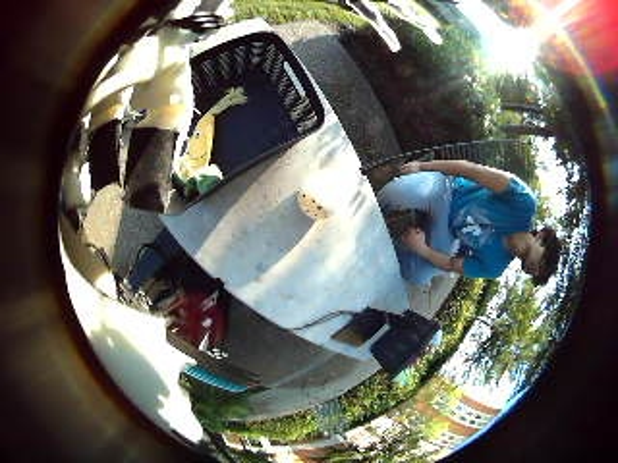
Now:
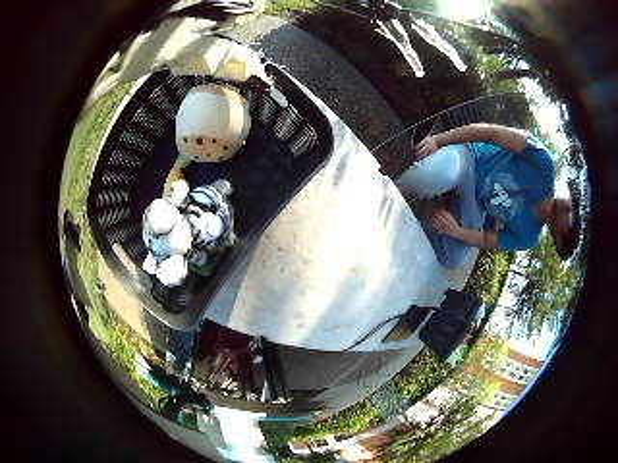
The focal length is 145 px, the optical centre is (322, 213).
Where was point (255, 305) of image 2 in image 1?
[226, 242]
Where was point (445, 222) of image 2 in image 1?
[413, 238]
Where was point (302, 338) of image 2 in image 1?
[256, 294]
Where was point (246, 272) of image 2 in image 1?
[232, 206]
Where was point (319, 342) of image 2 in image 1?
[271, 306]
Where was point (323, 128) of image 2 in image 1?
[320, 115]
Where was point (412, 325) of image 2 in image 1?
[365, 332]
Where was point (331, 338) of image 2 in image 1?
[283, 307]
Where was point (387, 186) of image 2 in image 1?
[363, 183]
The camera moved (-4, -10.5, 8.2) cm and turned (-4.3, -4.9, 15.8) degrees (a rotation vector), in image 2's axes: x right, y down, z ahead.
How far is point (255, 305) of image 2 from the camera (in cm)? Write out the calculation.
In image 1: (226, 242)
Lens distortion: too large to triangulate
Depth: about 29.2 cm
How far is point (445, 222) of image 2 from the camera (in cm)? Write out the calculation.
In image 1: (413, 238)
Lens distortion: too large to triangulate
Depth: about 52.4 cm
